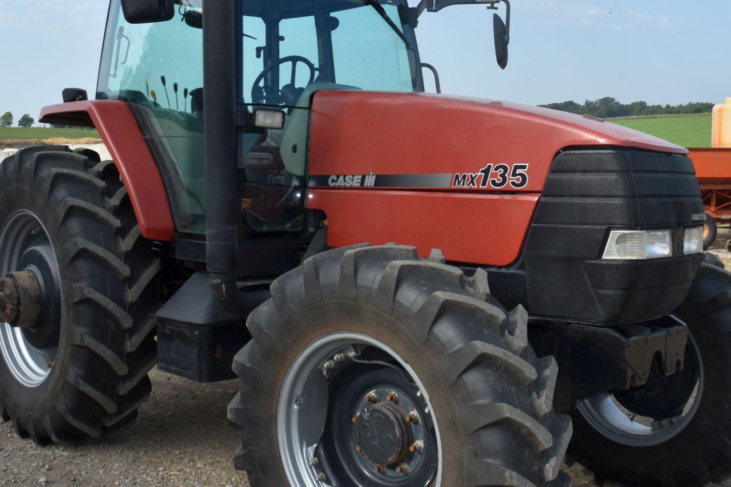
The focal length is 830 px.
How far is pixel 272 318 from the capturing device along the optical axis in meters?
2.93

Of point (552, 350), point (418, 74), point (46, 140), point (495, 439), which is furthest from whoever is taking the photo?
point (46, 140)

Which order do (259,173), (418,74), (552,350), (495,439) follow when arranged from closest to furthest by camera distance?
1. (495,439)
2. (552,350)
3. (259,173)
4. (418,74)

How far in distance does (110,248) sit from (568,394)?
221 centimetres

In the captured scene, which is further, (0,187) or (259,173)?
(0,187)

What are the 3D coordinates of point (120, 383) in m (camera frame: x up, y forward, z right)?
(-0.67, 3.99, -1.18)

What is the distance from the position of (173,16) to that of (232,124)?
35.7 inches

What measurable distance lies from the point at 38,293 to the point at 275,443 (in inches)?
80.4

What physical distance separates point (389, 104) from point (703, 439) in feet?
6.65

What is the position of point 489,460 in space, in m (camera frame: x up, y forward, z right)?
(-0.63, 2.42, 0.36)

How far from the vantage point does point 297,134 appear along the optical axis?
12.0ft

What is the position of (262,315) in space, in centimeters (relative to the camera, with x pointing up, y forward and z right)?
(-26, 297, -37)

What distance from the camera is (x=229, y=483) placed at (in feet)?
12.5

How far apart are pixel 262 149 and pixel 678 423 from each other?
7.41ft

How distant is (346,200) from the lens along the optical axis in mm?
3474

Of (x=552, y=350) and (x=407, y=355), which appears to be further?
(x=552, y=350)

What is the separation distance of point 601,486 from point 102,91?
332cm

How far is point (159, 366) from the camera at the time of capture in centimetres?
382

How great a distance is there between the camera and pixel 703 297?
371 centimetres

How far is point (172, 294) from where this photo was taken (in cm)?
422

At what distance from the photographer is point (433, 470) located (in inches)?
111

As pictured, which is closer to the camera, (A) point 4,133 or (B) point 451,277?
(B) point 451,277

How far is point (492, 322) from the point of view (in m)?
2.52
